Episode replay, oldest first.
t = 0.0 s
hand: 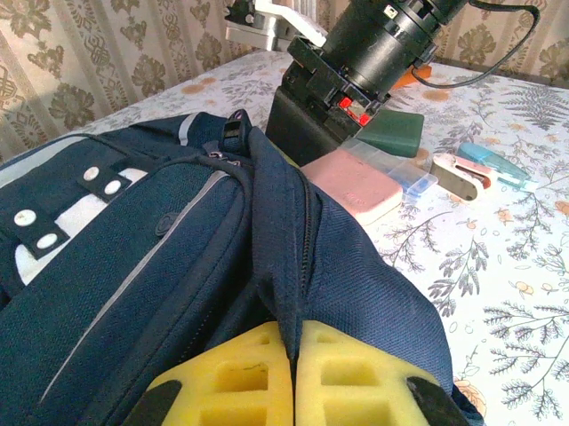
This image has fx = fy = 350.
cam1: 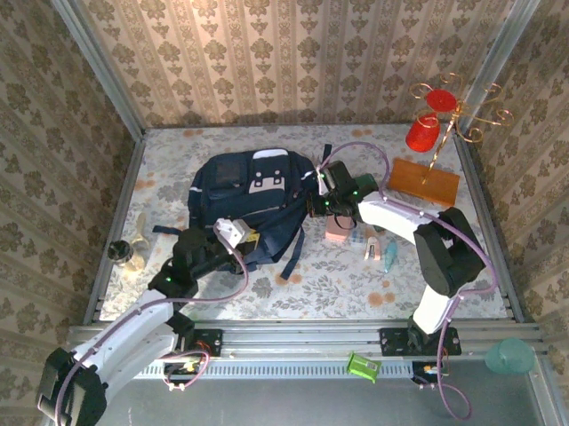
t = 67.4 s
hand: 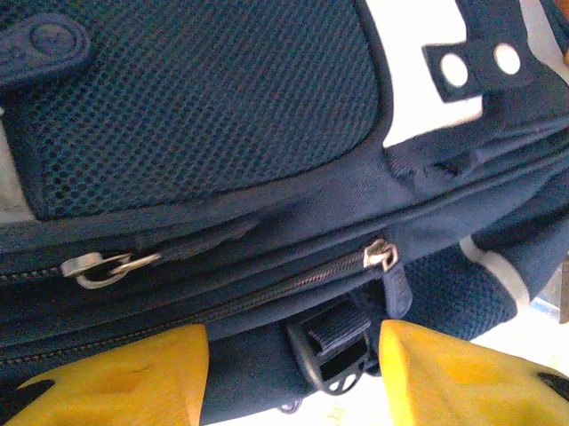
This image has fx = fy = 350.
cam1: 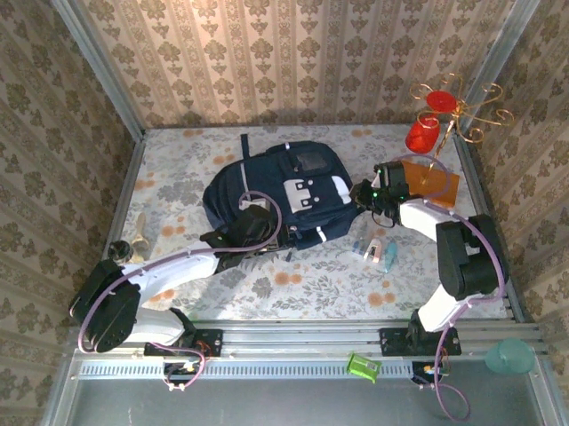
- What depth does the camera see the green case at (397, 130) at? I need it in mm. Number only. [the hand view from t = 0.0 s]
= 427
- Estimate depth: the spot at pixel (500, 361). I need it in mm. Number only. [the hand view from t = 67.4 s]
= 68
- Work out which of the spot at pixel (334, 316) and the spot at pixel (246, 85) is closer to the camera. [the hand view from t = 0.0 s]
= spot at pixel (334, 316)
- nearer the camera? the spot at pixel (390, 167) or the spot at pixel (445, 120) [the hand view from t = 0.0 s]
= spot at pixel (390, 167)
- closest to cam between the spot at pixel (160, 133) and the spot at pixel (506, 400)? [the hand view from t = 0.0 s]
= spot at pixel (506, 400)
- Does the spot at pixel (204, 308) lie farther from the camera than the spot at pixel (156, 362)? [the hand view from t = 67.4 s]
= Yes
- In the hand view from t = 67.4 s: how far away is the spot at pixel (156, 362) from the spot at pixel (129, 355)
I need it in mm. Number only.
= 8
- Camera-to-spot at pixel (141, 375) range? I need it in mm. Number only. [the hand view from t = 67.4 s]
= 68
